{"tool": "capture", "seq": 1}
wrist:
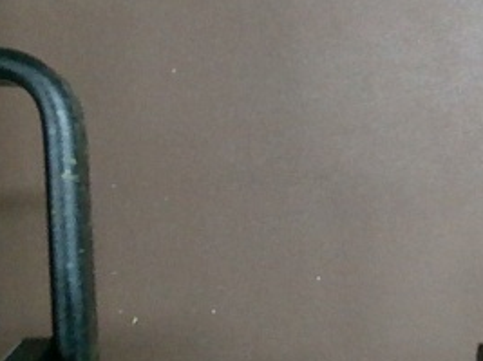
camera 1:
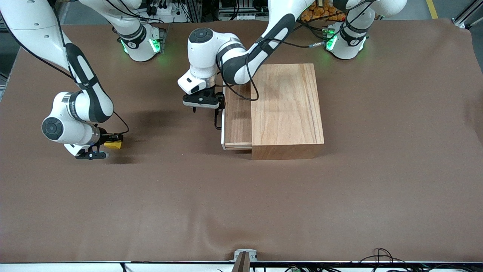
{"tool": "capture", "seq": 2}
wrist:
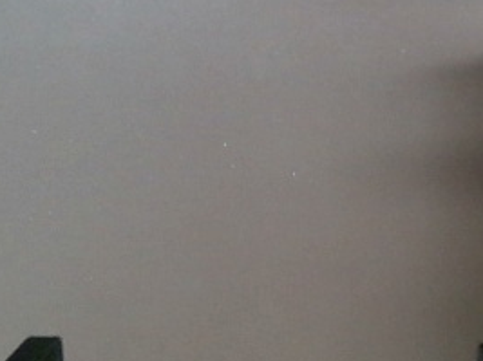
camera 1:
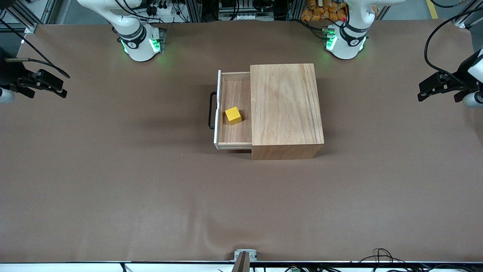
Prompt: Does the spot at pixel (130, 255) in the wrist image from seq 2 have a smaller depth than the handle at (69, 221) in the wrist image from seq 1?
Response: No

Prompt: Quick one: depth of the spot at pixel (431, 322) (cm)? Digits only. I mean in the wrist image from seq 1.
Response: 30.0

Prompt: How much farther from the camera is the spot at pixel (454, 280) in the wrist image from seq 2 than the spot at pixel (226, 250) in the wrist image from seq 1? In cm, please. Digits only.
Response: 33.0

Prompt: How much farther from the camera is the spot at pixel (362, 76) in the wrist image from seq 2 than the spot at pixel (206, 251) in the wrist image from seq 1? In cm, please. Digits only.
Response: 29.4

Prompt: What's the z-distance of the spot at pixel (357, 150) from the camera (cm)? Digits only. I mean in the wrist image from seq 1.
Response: 30.3

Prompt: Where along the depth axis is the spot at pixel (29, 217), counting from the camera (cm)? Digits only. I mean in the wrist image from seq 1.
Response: 30.7

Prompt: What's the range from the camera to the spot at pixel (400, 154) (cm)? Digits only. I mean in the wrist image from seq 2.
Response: 61.1

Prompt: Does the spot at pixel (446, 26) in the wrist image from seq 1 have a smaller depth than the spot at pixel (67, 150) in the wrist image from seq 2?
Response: Yes

